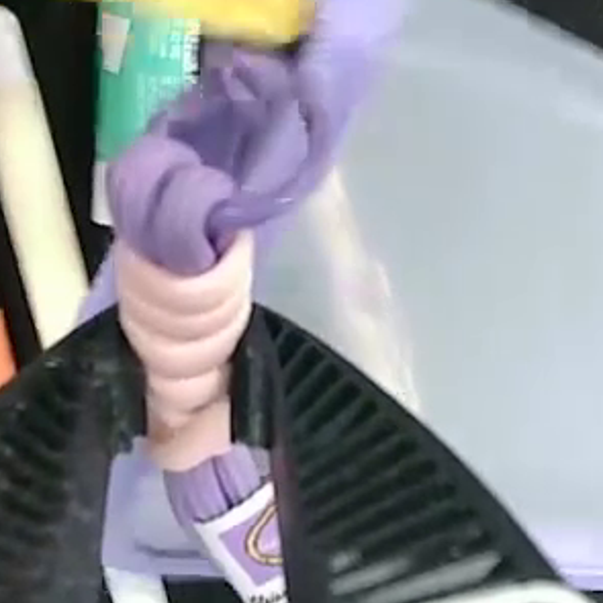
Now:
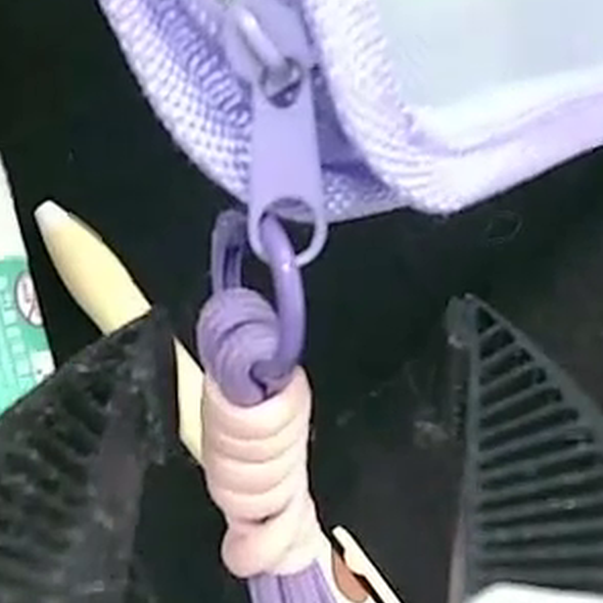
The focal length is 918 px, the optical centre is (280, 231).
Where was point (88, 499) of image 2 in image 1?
on the gripper
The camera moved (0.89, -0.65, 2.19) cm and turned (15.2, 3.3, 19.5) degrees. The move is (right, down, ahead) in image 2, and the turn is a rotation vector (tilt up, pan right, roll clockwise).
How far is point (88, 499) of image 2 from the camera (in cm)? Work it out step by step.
Same point in image 1: it moves with the camera, so can't triangulate
Depth ≈ 10.1 cm
